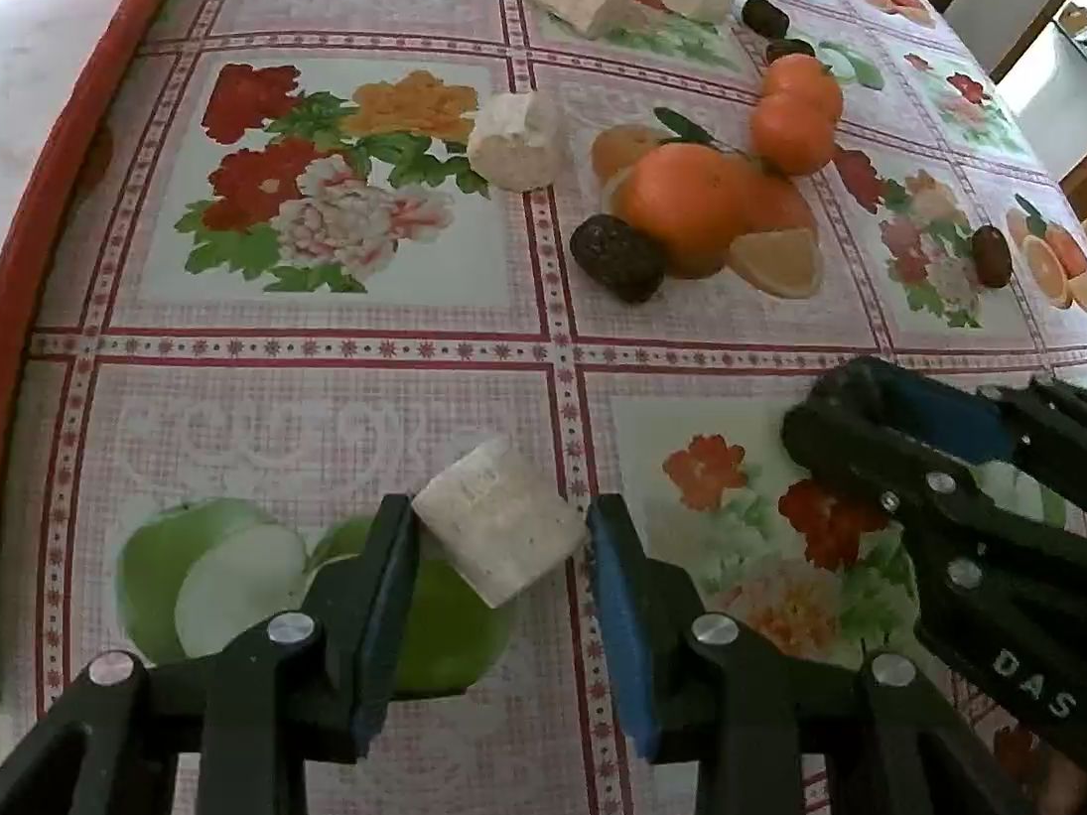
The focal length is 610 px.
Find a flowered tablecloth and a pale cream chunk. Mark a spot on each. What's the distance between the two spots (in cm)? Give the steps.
Flowered tablecloth: at (332, 406), depth: about 13.6 cm
Pale cream chunk: at (496, 519), depth: about 10.7 cm
Offset in the image plane: about 4.2 cm
Depth offset = 13.6 - 10.7 = 2.9 cm
Straight-line distance = sqrt(offset in the image plane^2 + depth offset^2) = sqrt(4.2^2 + 2.9^2) = 5.1 cm
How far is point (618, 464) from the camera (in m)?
0.144
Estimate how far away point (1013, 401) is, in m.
0.126
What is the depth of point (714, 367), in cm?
16.2
